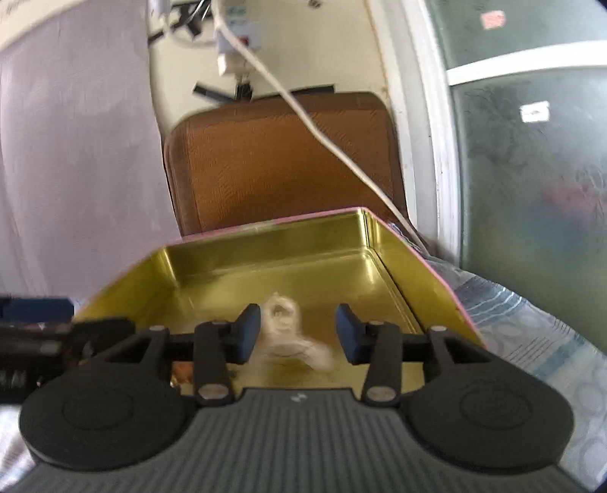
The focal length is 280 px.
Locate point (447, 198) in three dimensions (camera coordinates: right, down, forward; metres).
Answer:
(0.209, -0.066, 0.357)

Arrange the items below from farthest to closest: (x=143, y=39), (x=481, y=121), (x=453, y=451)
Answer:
(x=143, y=39) → (x=481, y=121) → (x=453, y=451)

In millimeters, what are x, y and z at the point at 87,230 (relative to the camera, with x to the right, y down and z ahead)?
(-340, -24, 358)

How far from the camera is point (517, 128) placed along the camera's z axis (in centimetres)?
20.8

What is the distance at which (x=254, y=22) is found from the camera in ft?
1.074

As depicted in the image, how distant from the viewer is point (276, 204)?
1.291 feet

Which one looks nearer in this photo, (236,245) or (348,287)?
(348,287)

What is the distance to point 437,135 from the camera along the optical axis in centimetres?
34.5

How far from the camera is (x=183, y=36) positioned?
31.1 cm

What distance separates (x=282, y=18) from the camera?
33.5 centimetres

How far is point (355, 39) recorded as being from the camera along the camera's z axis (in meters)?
0.365

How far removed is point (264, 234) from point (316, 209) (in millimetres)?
91

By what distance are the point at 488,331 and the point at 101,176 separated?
50.6 centimetres

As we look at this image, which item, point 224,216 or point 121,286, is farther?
point 224,216

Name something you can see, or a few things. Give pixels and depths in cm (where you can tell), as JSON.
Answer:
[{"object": "pale blue cloth", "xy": [531, 334], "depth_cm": 15.2}, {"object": "tin", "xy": [265, 228], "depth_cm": 36.2}, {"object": "trinket", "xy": [282, 322]}]

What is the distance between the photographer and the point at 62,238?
0.349 m

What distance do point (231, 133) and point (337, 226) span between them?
18.8cm

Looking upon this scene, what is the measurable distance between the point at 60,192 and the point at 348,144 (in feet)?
1.535
